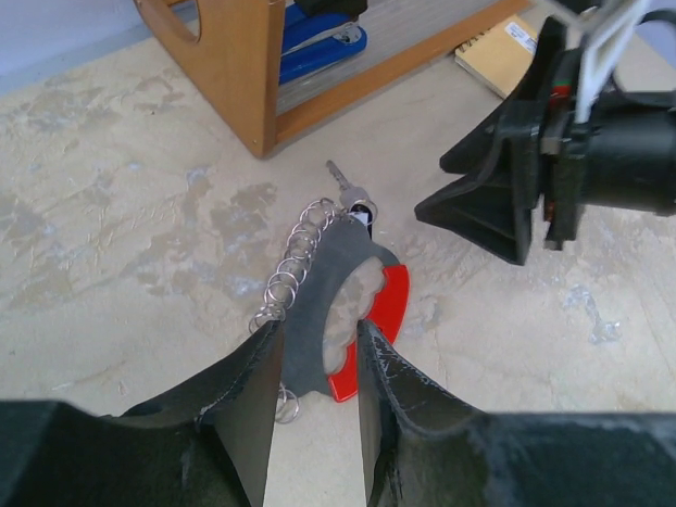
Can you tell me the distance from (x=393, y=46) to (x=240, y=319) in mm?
312

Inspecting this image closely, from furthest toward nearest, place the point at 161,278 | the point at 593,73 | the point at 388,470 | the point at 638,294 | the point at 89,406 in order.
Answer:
the point at 638,294 > the point at 161,278 > the point at 89,406 > the point at 593,73 > the point at 388,470

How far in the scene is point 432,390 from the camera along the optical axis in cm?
8.9

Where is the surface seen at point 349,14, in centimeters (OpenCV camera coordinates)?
(1.0, -20.8, 36.8)

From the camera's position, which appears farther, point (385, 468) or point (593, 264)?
point (593, 264)

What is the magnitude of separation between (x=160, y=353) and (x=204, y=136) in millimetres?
180

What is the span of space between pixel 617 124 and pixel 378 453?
187 millimetres

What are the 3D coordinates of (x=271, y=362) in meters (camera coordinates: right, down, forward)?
(-0.019, 0.030, 0.118)

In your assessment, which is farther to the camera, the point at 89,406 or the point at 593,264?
the point at 593,264

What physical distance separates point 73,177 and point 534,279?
1.264 ft

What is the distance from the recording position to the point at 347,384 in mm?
301

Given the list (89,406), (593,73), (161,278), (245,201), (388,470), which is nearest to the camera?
(388,470)

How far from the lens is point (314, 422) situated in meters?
0.292

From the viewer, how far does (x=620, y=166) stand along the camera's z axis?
189mm

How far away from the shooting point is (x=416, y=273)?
34.8cm

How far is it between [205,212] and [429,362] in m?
0.209

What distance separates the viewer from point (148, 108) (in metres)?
0.356

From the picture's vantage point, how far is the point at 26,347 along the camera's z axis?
276 mm

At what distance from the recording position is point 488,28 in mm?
448

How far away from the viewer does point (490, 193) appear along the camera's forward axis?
0.236m

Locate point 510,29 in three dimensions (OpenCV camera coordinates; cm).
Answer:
(18.9, -24.5, 46.0)

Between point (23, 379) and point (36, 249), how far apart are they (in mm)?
90

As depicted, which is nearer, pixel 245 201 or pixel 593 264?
pixel 245 201
